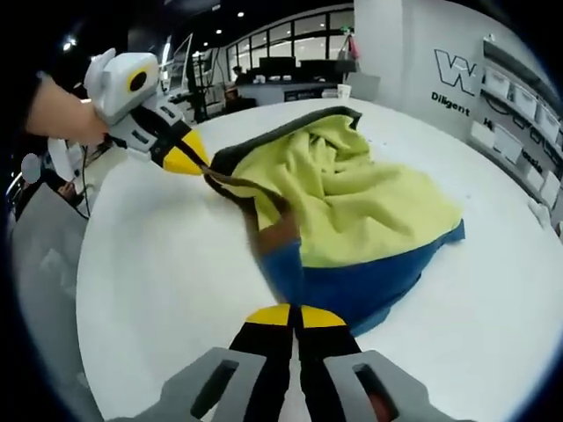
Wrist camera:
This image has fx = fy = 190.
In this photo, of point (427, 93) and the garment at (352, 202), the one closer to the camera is the garment at (352, 202).
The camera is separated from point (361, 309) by 4.2 in.
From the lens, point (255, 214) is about 7.8 in away.
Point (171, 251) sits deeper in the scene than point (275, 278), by 1.2 in.
